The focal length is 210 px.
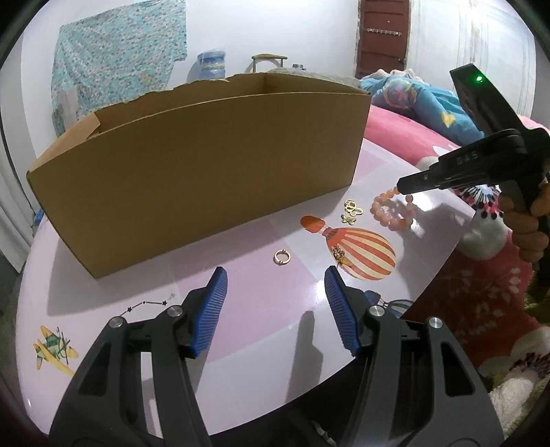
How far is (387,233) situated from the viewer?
7.44 inches

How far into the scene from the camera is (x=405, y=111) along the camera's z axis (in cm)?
51.7

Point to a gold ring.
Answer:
[282, 256]

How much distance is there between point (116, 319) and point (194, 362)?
6.6cm

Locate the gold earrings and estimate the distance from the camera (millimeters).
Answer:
(352, 208), 215 millimeters

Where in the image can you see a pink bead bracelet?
(392,215)

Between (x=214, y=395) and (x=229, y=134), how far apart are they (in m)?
0.165

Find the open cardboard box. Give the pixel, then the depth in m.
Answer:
(206, 165), 0.135 m

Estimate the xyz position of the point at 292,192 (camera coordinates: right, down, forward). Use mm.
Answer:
(15, -25, 200)

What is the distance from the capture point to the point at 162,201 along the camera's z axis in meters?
0.133

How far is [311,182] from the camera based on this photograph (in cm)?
20.6

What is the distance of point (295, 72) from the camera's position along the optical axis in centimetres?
69.1

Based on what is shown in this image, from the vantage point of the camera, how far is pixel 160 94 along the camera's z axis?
0.779 feet

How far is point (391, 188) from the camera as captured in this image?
9.23 inches

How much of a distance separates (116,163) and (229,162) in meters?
0.078

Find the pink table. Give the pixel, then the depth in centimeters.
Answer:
(258, 309), 13.4 centimeters

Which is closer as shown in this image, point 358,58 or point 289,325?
point 289,325

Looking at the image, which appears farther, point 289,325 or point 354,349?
point 289,325

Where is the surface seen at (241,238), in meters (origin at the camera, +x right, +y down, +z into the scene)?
(-0.030, 0.017, 0.182)

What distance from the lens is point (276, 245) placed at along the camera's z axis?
0.177 m

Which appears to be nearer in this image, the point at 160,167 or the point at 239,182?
the point at 160,167

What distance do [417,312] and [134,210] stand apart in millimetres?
226
